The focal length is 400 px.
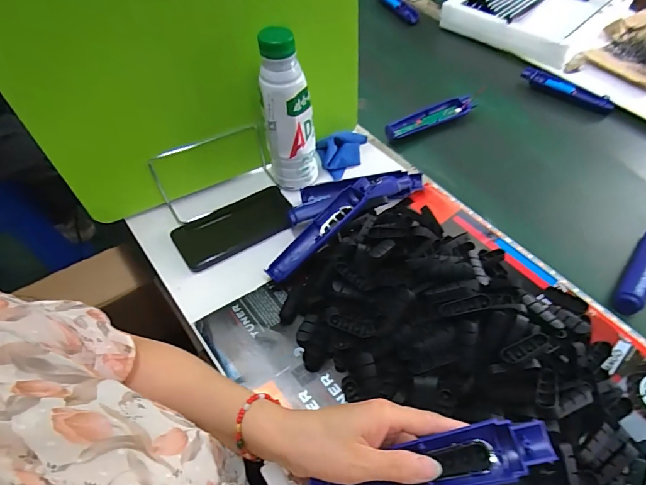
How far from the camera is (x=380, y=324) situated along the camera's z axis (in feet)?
1.300

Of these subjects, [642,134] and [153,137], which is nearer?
[153,137]

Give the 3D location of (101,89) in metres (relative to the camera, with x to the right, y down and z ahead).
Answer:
(-0.206, -0.142, 0.408)

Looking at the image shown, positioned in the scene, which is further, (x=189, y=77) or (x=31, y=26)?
(x=189, y=77)

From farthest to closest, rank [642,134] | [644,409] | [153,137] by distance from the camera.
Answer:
[642,134]
[153,137]
[644,409]

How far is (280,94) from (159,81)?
0.418 ft

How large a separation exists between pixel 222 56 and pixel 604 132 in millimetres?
644

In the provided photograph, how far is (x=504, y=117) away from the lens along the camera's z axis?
0.680m

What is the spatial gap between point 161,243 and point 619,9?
1076 millimetres

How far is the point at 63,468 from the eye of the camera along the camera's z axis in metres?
0.212

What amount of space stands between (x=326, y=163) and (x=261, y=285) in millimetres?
221

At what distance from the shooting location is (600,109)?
2.293 ft

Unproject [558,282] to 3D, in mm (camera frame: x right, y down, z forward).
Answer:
(283, 49, 449)

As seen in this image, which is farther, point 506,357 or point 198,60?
point 198,60

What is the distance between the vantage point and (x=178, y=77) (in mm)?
428

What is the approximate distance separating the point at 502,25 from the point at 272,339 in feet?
2.603

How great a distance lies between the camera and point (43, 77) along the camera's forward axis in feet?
1.284

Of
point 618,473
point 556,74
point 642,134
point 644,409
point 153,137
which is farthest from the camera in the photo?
point 556,74

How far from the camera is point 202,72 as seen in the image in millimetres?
443

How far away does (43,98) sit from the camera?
0.408 metres

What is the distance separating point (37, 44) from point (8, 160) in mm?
829

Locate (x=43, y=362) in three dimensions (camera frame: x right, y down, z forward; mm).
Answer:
(-170, 75, 255)

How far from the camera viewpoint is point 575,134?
669 mm
